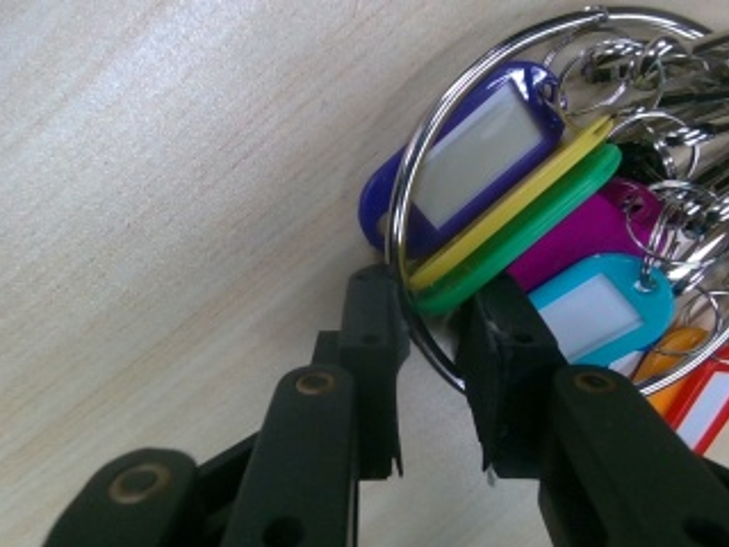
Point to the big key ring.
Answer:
[433, 172]

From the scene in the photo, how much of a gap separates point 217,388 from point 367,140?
65 millimetres

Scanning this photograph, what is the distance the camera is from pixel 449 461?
0.130 meters

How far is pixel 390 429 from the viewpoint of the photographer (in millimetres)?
71

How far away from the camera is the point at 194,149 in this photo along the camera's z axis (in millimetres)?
96

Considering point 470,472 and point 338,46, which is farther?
point 470,472

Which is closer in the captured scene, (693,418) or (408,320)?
(408,320)

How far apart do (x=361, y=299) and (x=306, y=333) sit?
0.035 m

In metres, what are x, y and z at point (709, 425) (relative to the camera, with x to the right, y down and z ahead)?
(0.085, 0.037, 0.117)

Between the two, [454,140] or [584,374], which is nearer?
[584,374]

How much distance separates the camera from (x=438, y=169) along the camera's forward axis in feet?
0.322

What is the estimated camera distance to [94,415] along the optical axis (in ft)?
0.371

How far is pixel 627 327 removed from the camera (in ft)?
0.306

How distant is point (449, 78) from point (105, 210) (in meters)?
0.072

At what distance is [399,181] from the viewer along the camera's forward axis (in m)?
0.096

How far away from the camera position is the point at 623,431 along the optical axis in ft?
0.188

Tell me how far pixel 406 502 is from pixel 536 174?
9.2 cm

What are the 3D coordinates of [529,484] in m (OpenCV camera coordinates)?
(0.046, 0.059, 0.136)
